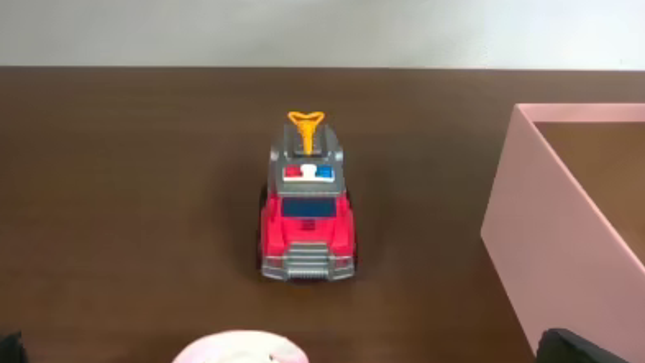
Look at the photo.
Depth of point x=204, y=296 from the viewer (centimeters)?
33.1 cm or so.

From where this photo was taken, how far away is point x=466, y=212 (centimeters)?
The camera is 41.0 cm from point x=466, y=212.

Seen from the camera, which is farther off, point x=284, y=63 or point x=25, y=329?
Looks like point x=284, y=63.

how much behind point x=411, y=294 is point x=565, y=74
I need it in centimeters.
About 28.5 cm further away.

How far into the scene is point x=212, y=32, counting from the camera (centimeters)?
Somewhere near 60.0 cm.

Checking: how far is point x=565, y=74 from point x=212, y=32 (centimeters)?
About 40.7 cm.

